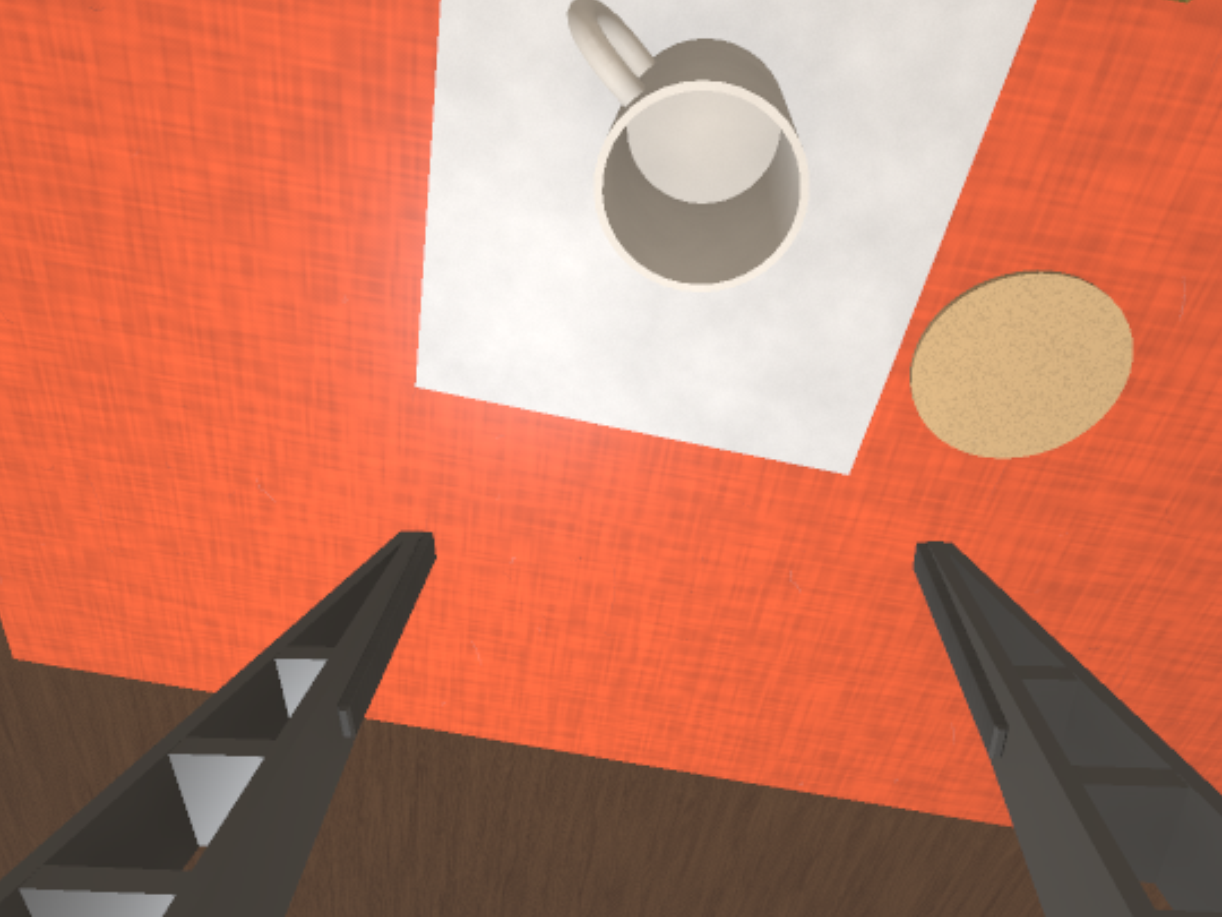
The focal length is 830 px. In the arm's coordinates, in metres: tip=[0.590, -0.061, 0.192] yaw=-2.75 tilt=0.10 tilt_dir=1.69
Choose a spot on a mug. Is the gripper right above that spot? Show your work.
Mug: pixel (693, 157)
Where the gripper would land: (699, 121)
Gap right in the image ≈ -0.002 m
Gap up in the image ≈ -0.015 m
Image right, in the arm's axes = (cos(yaw), sin(yaw)) = (cos(-2.75), sin(-2.75)) = (-0.924, -0.382)
Image up, in the arm's axes = (-sin(yaw), cos(yaw)) = (0.382, -0.924)
Move = gap right × image right + gap up × image up = -0.002 × (-0.924, -0.382) + (-0.015) × (0.382, -0.924) = (-0.004, 0.015) m
Goal = tip + move = (0.590, -0.061) + (-0.004, 0.015) = (0.586, -0.046) m
Distance to move = √((-0.004)² + 0.015²) = 0.016 m
Lined up (within 0.02 m)? 0.016 < 0.02, so yes
